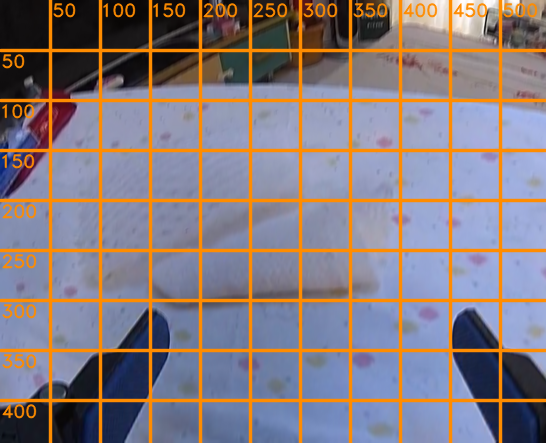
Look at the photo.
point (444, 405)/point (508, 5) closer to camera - Point (444, 405)
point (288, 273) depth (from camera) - 0.19 m
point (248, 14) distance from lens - 1.67 m
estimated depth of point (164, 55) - 1.51 m
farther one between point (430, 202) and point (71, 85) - Point (71, 85)
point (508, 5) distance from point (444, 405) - 2.64 m
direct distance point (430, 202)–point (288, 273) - 0.09 m
